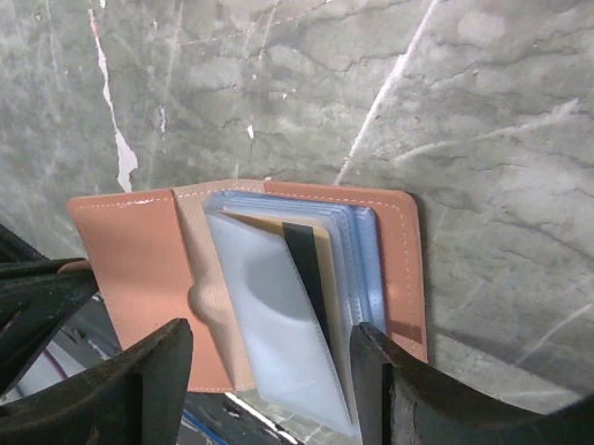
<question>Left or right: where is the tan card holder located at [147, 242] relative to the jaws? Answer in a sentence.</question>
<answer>The lateral correction needed for the tan card holder is to the left.</answer>
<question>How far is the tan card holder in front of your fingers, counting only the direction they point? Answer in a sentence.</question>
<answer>The forward offset of the tan card holder from the gripper's fingertips along the tool axis is 4.9 centimeters.</answer>
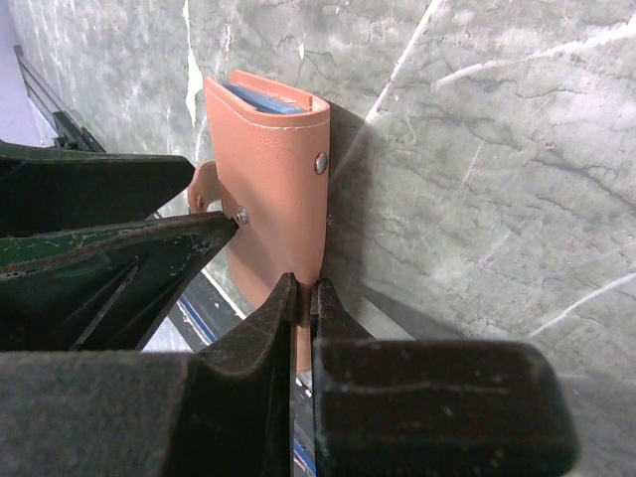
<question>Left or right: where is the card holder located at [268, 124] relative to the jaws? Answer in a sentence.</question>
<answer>The lateral correction needed for the card holder is to the left.</answer>
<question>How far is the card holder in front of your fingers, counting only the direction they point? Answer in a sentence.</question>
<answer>The forward offset of the card holder from the gripper's fingertips along the tool axis is 1.6 centimeters.</answer>
